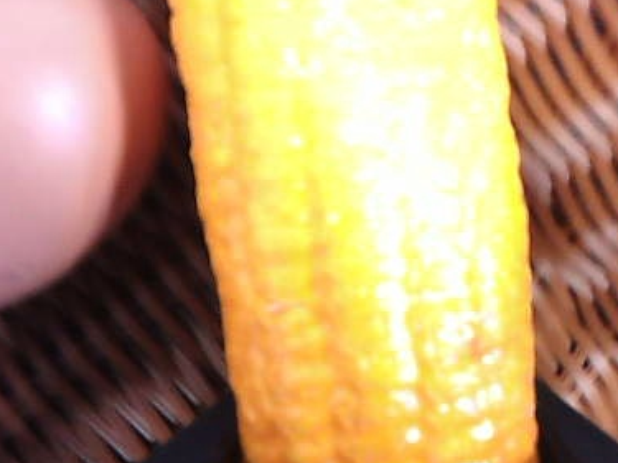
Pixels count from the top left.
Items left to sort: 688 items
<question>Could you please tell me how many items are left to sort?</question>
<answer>There are 688 items left to sort.</answer>
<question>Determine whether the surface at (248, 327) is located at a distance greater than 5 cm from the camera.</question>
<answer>yes</answer>
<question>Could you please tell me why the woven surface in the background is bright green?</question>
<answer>The woven surface is actually brown and tan, not bright green.</answer>
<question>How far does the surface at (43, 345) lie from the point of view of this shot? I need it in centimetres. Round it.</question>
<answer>about 15 cm</answer>
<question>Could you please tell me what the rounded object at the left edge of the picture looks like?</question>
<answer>A smooth, pinkish, egg-like object</answer>
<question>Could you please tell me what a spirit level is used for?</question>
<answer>A spirit level is used to check whether a surface is perfectly horizontal or vertical.</answer>
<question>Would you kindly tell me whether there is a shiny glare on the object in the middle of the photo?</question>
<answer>Yes, there is a bright glare on the object in the middle.</answer>
